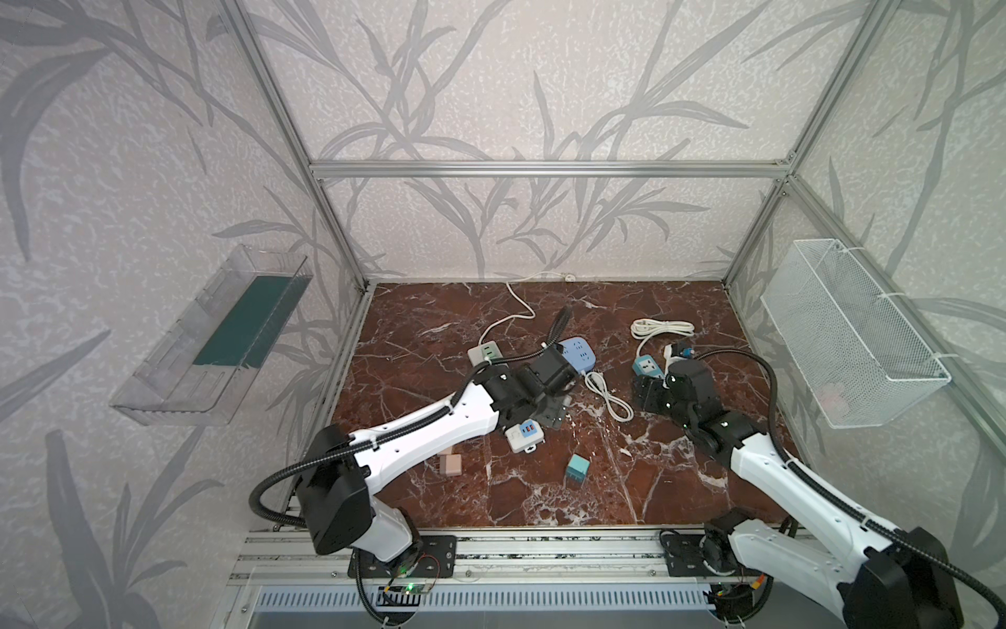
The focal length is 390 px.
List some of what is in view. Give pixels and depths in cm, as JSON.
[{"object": "white power strip cable", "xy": [513, 318], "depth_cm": 115.0}, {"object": "coiled white teal-strip cable", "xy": [643, 328], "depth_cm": 109.9}]
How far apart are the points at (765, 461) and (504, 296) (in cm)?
83.4
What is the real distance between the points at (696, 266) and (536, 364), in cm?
87.8
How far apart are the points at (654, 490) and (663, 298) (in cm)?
59.2
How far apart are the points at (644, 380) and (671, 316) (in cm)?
46.6
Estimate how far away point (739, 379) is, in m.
1.02
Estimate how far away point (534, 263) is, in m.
1.25
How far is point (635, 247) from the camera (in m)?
1.21
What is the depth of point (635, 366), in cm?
102.5
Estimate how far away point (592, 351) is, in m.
1.04
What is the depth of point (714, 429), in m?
0.59
